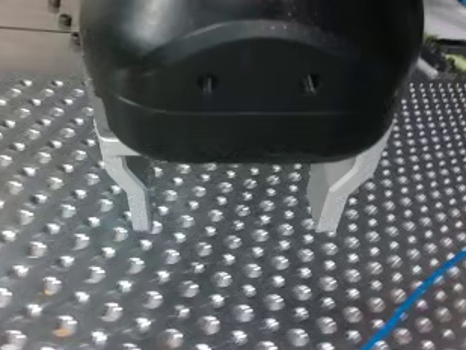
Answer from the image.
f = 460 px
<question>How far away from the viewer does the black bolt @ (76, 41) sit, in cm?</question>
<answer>34.7 cm</answer>
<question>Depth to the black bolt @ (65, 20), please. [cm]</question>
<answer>36.4 cm</answer>
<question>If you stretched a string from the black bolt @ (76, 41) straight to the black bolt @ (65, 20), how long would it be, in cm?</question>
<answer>3.0 cm</answer>
